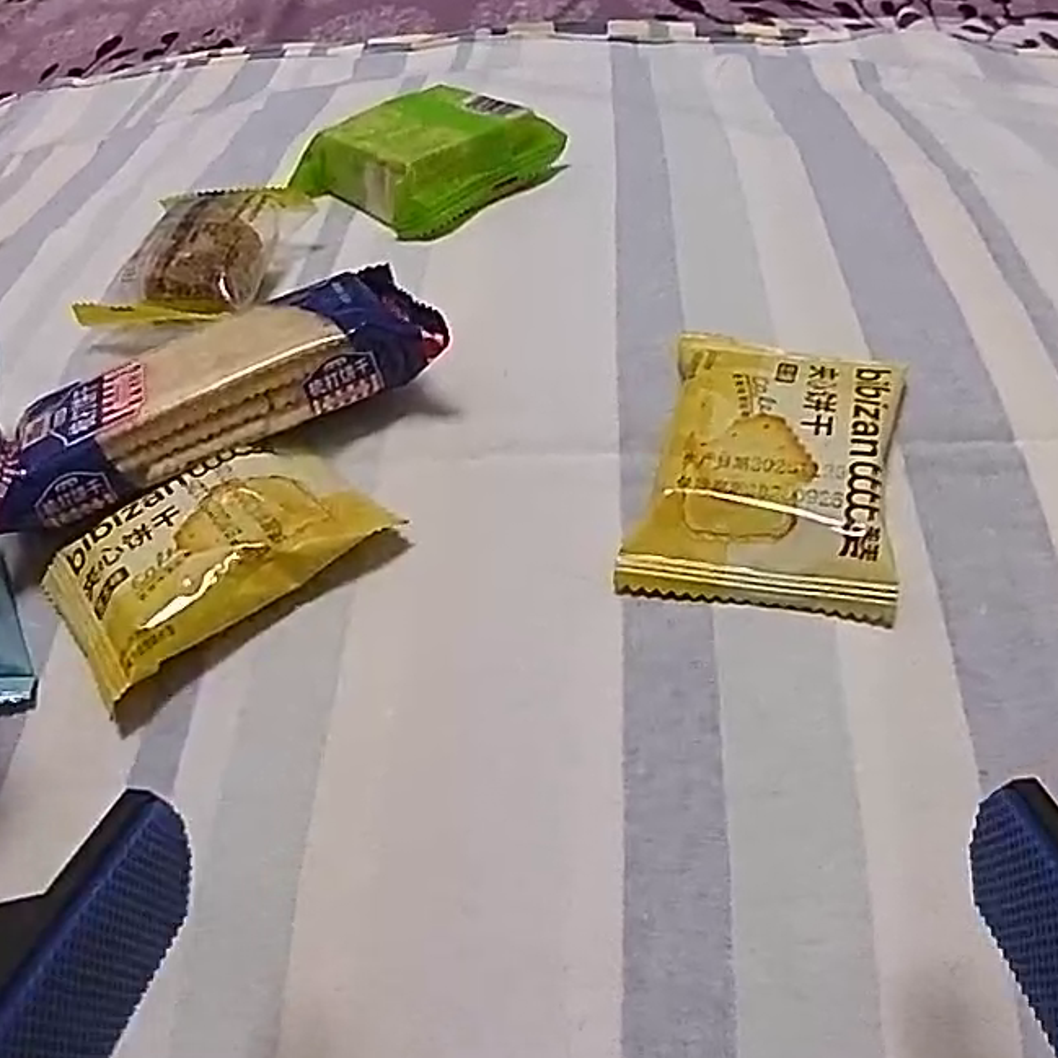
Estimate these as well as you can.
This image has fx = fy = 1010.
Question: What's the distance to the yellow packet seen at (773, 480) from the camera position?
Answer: About 20.4 centimetres.

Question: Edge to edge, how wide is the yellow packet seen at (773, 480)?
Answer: About 4.9 centimetres.

